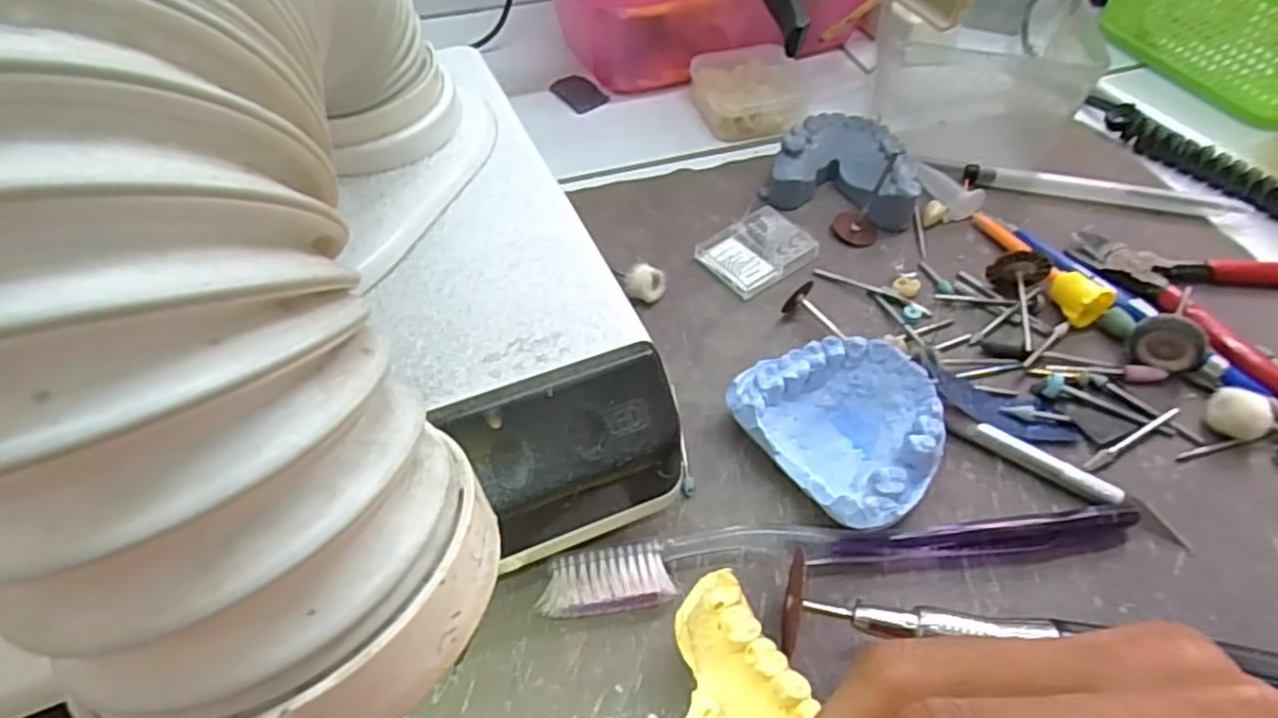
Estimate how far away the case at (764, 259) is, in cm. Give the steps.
Edges: (715, 276), (799, 225)
Actual size parallel to the image plane ≈ 4.3 cm
Apparent size = √((799 - 715)² + (276 - 225)²) = 98 px
Focal length ≈ 730 px
Depth = focal length × actual size / apparent size = 730 × 4.3 / 98 = 32.0 cm
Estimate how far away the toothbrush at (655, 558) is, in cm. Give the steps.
Edges: (542, 594), (1135, 507)
Actual size parallel to the image plane ≈ 19.0 cm
Apparent size = √((1135 - 542)² + (594 - 507)²) = 599 px
Depth = focal length × actual size / apparent size = 730 × 19.0 / 599 = 23.2 cm
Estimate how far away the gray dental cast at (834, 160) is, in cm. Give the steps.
Edges: (773, 160), (922, 190)
Actual size parallel to the image plane ≈ 7.1 cm
Apparent size = √((922 - 773)² + (190 - 160)²) = 152 px
Depth = focal length × actual size / apparent size = 730 × 7.1 / 152 = 34.1 cm
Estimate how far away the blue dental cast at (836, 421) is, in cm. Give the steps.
Edges: (756, 362), (908, 514)
Actual size parallel to the image plane ≈ 7.3 cm
Apparent size = √((908 - 756)² + (514 - 362)²) = 215 px
Depth = focal length × actual size / apparent size = 730 × 7.3 / 215 = 24.8 cm
